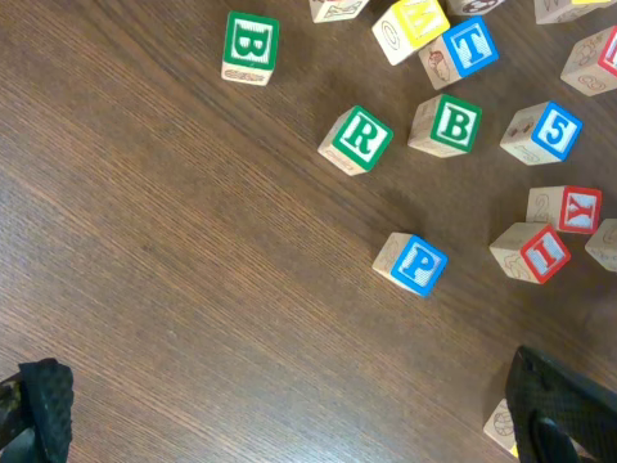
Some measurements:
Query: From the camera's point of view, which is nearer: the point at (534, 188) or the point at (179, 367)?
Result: point at (179, 367)
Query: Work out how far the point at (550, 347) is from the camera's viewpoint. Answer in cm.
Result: 33.4
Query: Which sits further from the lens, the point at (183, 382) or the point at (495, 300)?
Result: point at (495, 300)
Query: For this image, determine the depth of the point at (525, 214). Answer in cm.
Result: 32.3
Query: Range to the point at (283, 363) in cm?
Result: 28.6
